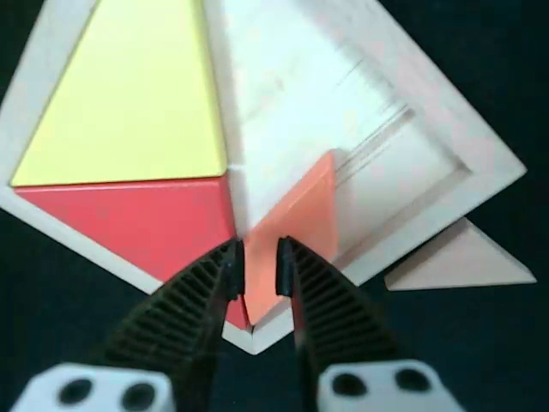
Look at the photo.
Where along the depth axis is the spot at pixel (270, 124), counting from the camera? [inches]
4.4 in
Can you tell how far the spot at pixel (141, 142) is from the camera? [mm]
112 mm
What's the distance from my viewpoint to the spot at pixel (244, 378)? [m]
0.179 m
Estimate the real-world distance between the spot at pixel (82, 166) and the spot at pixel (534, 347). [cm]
18.2 cm
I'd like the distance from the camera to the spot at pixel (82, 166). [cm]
11.7 cm
